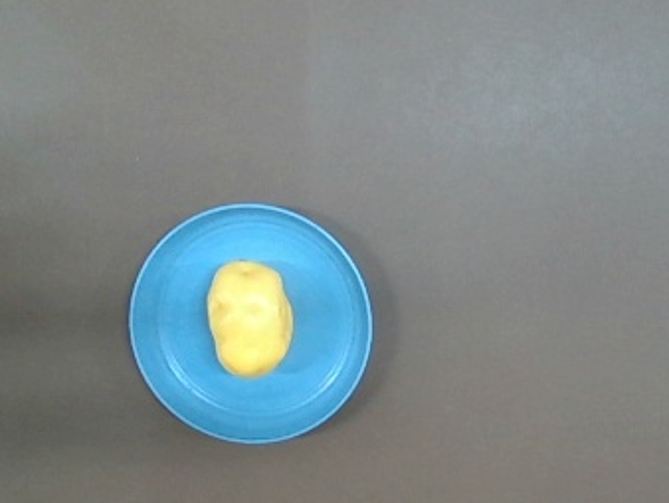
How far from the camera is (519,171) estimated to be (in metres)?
0.614

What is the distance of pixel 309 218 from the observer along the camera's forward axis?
0.633 meters

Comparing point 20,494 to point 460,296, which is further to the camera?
point 20,494

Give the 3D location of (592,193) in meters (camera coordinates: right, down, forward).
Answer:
(0.210, -0.047, 0.611)

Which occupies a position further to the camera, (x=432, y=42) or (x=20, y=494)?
(x=20, y=494)

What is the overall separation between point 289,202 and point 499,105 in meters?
0.186

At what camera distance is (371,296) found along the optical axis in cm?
63.4

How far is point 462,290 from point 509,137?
0.423 feet

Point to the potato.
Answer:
[252,319]

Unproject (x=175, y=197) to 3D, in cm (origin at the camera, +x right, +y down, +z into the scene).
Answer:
(-12.9, -4.4, 64.1)

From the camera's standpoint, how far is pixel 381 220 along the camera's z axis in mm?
627

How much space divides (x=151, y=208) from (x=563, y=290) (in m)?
0.345

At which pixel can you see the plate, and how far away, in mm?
[323,375], 633 mm

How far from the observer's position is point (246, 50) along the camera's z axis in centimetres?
62.5

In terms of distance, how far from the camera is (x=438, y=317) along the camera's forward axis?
0.631 m

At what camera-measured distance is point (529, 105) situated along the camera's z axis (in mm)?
609

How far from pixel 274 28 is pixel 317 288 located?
0.209m

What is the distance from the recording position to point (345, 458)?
0.648 meters
